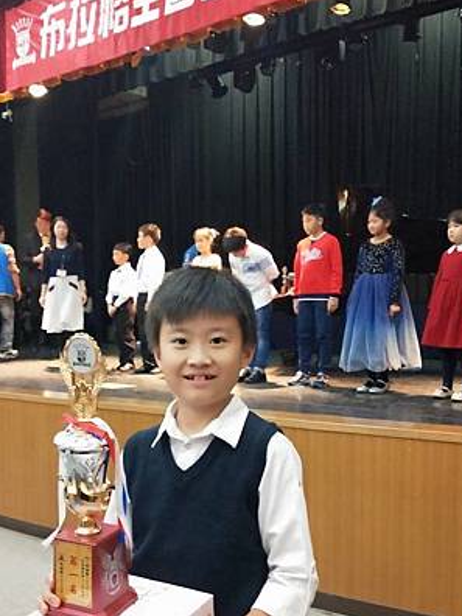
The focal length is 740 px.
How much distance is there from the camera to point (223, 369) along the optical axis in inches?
34.9

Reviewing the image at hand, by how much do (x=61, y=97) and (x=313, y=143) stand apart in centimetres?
274

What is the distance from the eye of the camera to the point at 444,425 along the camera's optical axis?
244 centimetres

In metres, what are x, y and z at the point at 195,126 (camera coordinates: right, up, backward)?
(-0.38, 1.90, -7.96)

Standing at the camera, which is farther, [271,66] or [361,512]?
[271,66]

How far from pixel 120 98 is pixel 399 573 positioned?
23.6ft

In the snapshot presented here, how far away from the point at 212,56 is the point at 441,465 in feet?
16.5

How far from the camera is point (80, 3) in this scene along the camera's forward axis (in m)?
4.34

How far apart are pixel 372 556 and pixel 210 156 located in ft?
19.9

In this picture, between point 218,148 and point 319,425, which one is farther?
point 218,148

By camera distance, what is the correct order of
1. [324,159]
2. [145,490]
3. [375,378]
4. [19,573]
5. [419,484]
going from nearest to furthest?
1. [145,490]
2. [419,484]
3. [19,573]
4. [375,378]
5. [324,159]

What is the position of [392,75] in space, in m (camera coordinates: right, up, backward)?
(1.42, 2.04, -6.74)

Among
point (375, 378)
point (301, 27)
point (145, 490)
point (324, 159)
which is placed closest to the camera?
point (145, 490)

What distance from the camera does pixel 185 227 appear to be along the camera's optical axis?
804 cm

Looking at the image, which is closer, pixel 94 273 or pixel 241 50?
pixel 241 50

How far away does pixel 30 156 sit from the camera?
803 centimetres

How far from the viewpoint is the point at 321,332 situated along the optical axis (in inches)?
161

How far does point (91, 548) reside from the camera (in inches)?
32.0

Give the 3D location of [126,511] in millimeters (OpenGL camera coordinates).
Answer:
(-136, -264, -945)

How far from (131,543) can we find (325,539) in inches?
64.1

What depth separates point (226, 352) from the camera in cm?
89

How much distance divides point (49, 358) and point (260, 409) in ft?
11.1

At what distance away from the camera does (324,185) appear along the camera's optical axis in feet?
23.4
